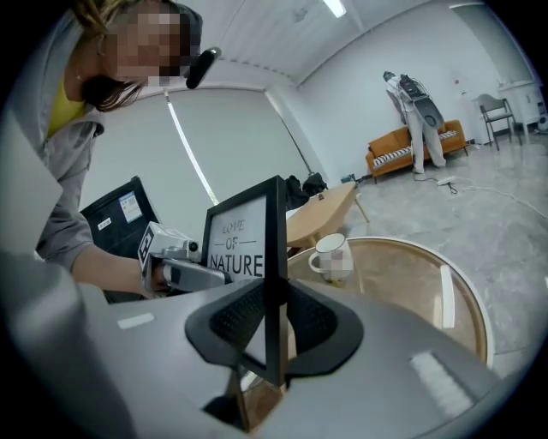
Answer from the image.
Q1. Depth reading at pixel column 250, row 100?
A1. about 171cm

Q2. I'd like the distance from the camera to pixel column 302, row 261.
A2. about 50cm

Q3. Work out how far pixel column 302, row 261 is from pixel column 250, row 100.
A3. about 249cm

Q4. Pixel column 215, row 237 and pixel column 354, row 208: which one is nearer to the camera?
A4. pixel column 215, row 237

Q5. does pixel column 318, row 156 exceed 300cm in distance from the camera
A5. no

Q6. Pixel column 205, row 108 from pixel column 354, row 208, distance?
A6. about 238cm

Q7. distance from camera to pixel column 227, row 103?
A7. about 144cm

